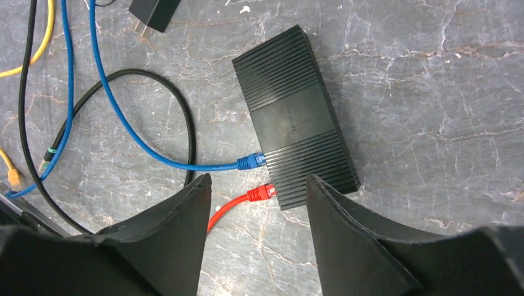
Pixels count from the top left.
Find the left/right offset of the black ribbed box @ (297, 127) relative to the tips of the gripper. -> 0.031 meters right, more or less.
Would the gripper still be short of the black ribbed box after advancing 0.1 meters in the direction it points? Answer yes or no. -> No.
